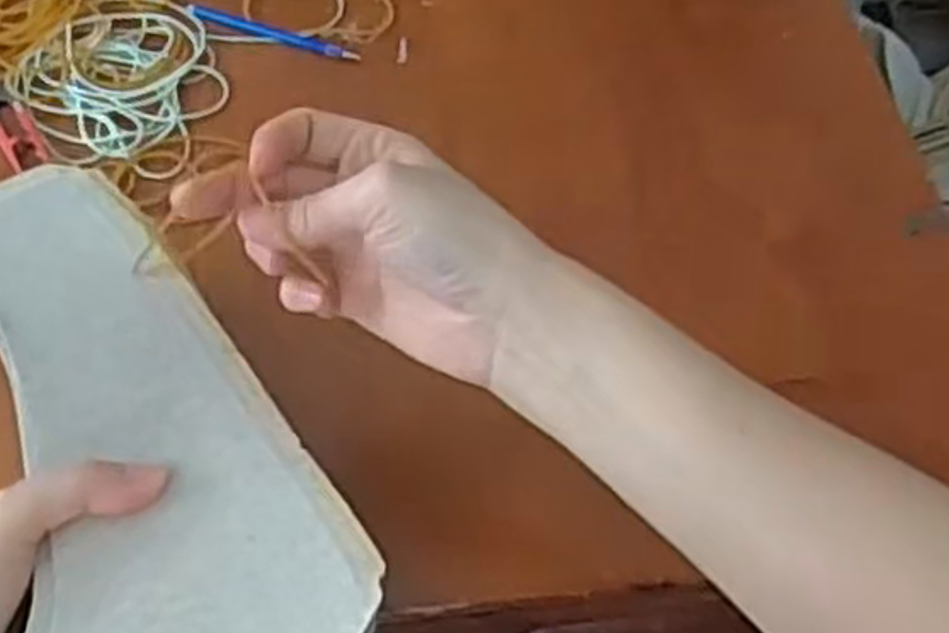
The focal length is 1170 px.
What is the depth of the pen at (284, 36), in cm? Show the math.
Opposite edges: (189, 11), (359, 59)
Physical span across the view ≈ 9.9 cm
Apparent span = √((359 − 189)² + (59 − 11)²) = 177 px
Distance from the camera = focal length × physical span ÷ apparent span = 1170 × 9.9 ÷ 177 = 65.4 cm
